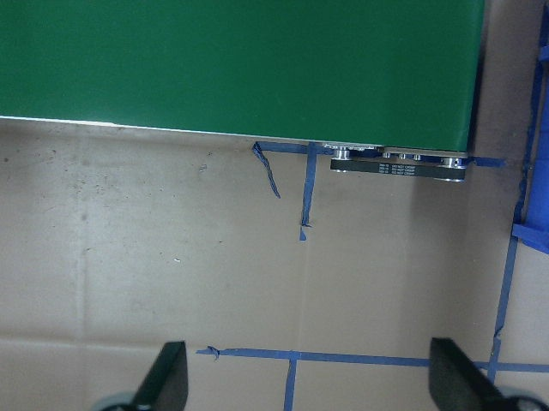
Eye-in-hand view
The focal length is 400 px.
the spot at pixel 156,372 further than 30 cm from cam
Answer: no
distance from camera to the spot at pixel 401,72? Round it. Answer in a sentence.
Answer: It's 36 cm away.
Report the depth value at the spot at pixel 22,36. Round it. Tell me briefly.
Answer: Close to 35 cm.
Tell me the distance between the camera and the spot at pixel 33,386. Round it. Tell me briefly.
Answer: Roughly 47 cm.
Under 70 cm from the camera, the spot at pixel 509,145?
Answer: yes
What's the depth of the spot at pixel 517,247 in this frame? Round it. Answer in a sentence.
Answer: That's 45 cm.
